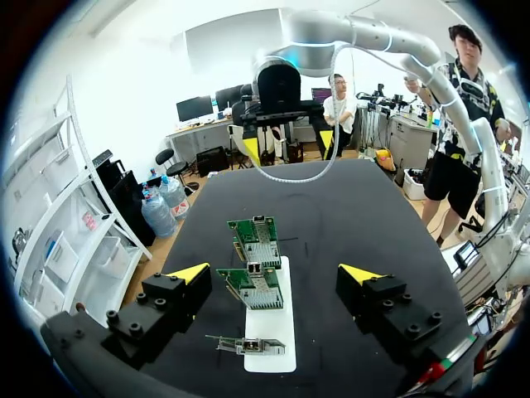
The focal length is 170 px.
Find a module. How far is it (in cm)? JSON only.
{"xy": [254, 235], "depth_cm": 24.9}
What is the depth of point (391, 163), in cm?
140.7
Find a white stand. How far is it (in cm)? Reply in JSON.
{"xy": [266, 323], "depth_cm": 24.0}
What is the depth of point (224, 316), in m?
0.258
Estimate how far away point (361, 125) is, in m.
2.151
